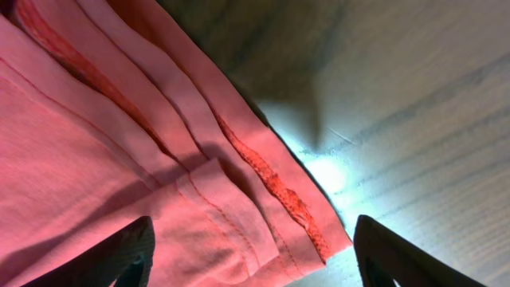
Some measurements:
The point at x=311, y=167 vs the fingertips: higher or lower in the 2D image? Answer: Higher
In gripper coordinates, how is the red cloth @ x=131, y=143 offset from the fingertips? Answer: Left 0.051 metres / up 0.025 metres / forward 0.027 metres
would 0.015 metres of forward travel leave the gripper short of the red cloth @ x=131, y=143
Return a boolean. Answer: True
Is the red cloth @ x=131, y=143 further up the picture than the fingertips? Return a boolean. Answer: True
